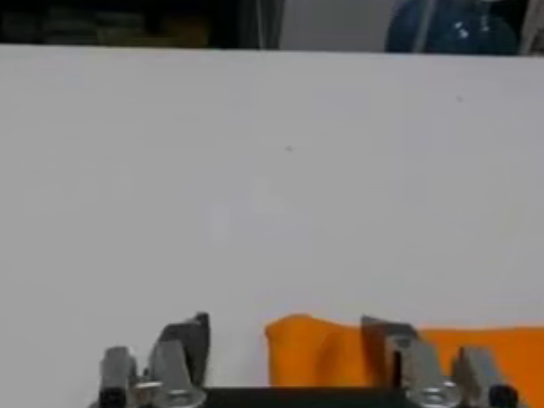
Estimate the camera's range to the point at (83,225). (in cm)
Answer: 25.5cm
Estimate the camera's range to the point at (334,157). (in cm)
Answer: 30.9cm
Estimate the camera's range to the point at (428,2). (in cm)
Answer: 160.5cm
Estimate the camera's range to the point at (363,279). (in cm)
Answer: 24.8cm
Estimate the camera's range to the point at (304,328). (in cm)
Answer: 22.2cm
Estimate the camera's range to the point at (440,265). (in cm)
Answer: 25.9cm
